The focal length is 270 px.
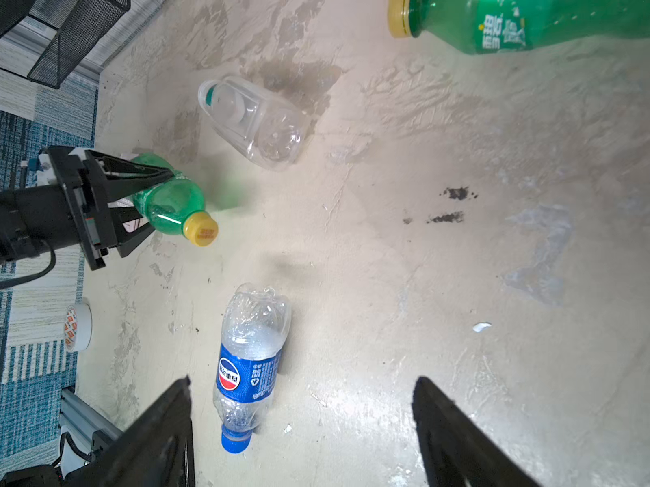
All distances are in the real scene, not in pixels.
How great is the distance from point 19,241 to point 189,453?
0.957 ft

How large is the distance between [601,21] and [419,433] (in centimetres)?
20.7

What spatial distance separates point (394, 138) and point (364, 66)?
75 millimetres

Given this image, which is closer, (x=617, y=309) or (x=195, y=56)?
(x=617, y=309)

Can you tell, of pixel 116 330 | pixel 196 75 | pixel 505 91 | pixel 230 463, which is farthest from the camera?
pixel 116 330

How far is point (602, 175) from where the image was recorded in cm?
17.3

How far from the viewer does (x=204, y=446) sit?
0.33m

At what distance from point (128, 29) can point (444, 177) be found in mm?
700

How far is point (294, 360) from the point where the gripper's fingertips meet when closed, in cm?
18.6

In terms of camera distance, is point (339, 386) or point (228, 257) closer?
point (339, 386)

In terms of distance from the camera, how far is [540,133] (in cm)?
18.8

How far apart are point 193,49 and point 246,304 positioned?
0.40 metres

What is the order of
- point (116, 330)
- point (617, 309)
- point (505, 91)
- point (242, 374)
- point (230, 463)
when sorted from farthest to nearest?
point (116, 330), point (230, 463), point (242, 374), point (505, 91), point (617, 309)

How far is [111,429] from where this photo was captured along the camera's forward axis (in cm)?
45.0

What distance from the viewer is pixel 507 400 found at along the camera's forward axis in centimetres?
18.6

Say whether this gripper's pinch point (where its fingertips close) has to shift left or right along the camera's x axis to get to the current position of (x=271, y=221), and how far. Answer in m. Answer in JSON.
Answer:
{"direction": "left", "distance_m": 0.050}

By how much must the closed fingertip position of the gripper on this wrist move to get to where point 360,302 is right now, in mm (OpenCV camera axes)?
(39, -2, 146)

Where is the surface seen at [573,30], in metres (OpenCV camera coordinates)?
(0.134, -0.109, 0.160)

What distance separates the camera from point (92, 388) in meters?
0.50

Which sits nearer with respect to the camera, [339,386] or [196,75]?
[339,386]

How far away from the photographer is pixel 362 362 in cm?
23.6

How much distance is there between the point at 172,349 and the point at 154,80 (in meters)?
0.44

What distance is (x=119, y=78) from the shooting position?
1.808ft

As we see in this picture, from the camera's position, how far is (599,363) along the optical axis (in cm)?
16.8

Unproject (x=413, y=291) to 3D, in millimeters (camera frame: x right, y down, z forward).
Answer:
(67, 35, 219)

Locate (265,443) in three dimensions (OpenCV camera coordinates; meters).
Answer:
(-0.063, 0.194, 0.280)

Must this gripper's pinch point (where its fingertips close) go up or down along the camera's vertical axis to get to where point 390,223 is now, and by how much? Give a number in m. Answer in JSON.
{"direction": "up", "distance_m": 0.066}
